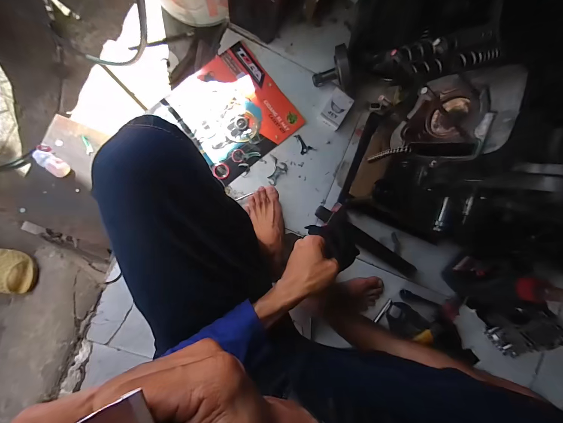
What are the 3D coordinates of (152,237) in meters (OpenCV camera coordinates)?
(-0.133, 0.027, 0.269)

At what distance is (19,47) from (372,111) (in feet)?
3.987

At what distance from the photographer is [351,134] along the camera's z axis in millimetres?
691

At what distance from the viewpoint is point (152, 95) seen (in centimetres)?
75.0

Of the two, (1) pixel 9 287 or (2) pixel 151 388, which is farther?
(1) pixel 9 287

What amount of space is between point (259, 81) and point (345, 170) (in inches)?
12.27

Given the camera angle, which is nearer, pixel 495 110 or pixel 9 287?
pixel 495 110

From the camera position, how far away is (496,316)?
670mm

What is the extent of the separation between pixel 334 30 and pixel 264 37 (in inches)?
7.56

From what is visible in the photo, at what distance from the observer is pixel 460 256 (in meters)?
0.692

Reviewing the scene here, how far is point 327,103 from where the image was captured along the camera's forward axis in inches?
25.91

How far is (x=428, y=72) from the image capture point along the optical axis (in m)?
0.602

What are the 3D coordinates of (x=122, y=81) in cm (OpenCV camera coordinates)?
(-45.1, -37.0, 73.5)

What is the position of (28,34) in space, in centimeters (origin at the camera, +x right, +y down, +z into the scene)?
(-86.5, -60.5, 88.5)

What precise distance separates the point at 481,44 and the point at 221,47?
1.969 feet

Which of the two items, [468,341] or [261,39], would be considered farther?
[468,341]

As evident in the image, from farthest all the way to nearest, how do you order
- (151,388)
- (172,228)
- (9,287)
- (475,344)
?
(475,344) → (9,287) → (172,228) → (151,388)

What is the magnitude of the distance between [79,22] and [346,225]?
1218 mm

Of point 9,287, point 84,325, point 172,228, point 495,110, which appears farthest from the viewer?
point 9,287

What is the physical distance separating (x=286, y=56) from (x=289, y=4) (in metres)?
0.119

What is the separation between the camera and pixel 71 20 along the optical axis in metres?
0.956

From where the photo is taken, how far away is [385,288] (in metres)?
0.700

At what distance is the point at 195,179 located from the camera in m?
0.259
